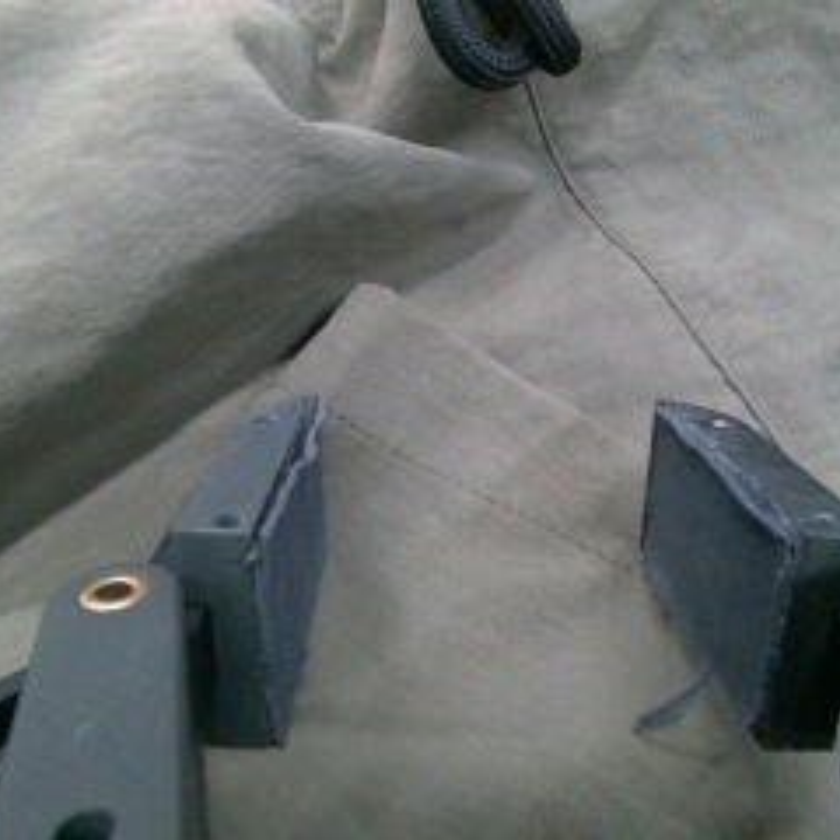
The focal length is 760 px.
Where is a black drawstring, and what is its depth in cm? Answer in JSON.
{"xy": [537, 43], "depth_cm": 11.1}
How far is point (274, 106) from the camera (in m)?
0.107
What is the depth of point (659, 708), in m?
0.086
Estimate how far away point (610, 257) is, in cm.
13.2
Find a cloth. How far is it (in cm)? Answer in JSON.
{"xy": [36, 208], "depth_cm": 9.8}
